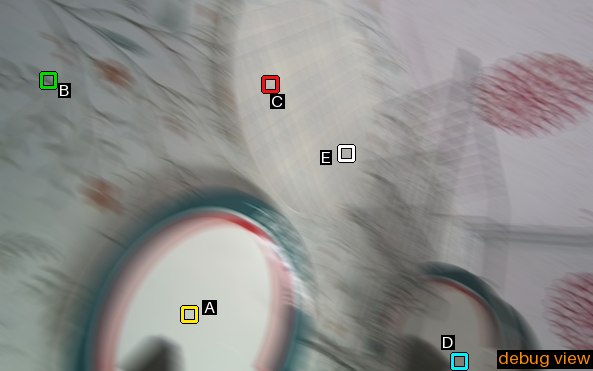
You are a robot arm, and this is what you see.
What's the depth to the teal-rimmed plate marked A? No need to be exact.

9in.

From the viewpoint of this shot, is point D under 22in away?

Yes.

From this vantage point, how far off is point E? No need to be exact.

15in.

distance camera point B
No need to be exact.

7in.

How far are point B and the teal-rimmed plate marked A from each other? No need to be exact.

7in.

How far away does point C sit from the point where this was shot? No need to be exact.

12in.

